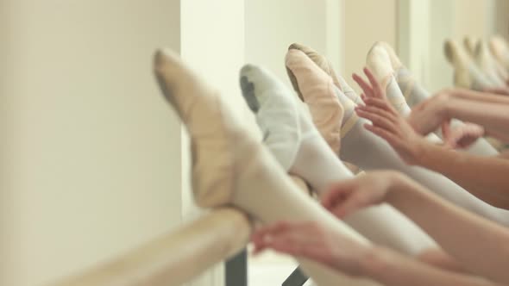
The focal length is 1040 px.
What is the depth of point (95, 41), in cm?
224.4
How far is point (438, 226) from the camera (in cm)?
142.8
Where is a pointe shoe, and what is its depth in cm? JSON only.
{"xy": [205, 130], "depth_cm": 133.2}
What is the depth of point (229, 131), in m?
1.33
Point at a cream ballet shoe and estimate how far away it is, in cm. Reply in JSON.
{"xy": [317, 98], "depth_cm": 184.3}
